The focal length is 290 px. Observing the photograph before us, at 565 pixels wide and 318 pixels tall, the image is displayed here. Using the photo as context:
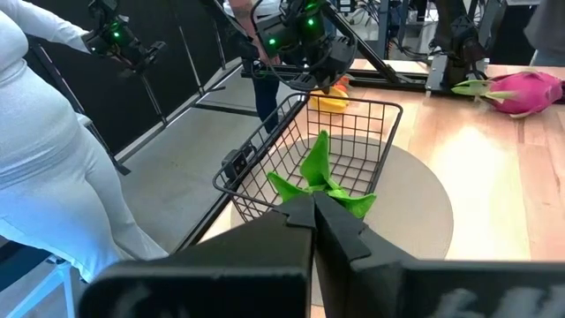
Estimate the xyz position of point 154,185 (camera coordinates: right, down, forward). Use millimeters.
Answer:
(-865, 193, 1957)

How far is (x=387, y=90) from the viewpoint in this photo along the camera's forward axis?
78.3 cm

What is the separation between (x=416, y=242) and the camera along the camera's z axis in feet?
1.399

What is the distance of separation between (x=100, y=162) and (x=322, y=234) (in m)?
0.963

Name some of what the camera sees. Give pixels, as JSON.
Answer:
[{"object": "basket", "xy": [354, 104]}]

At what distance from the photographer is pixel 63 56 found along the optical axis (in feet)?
5.718

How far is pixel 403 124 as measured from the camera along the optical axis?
2.148 ft

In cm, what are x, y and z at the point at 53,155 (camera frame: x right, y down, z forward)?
(-56.9, -0.3, 70.5)

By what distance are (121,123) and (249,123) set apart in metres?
0.999

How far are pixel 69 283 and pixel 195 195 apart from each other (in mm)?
754

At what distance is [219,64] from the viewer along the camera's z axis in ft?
10.324

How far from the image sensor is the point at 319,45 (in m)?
0.583

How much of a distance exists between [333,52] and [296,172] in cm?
26.5

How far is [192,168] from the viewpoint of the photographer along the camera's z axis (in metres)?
2.037

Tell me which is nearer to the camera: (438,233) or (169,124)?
(438,233)

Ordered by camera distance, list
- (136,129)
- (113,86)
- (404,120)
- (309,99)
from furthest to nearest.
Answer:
1. (136,129)
2. (113,86)
3. (309,99)
4. (404,120)

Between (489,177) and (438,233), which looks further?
(489,177)

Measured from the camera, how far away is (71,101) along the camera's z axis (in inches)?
72.42
